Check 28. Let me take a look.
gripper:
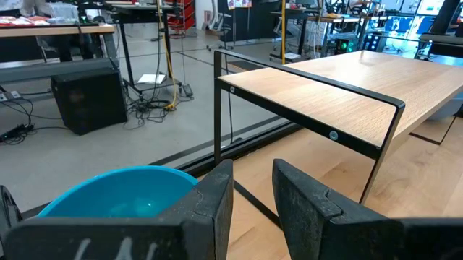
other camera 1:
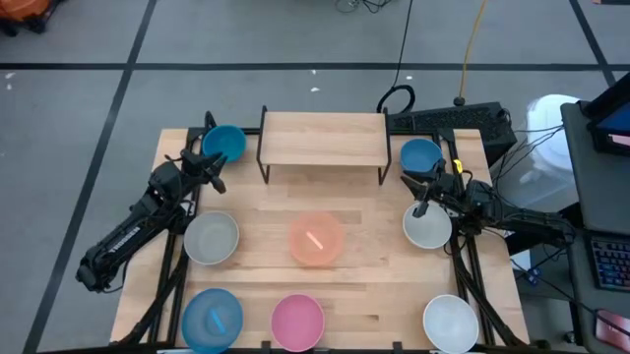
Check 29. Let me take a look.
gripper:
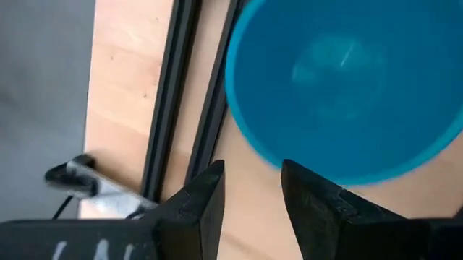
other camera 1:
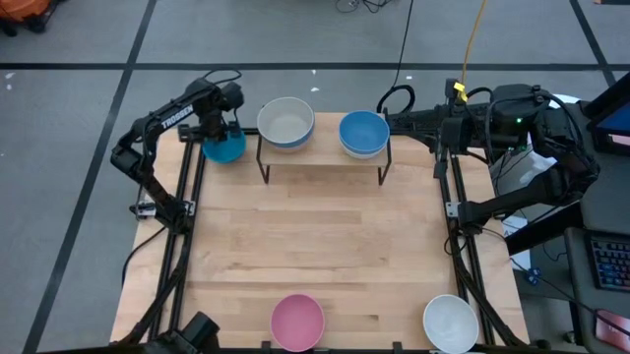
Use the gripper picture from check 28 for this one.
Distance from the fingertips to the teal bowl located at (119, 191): 203 millimeters.
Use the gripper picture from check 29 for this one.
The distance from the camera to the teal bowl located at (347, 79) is 208 millimeters.
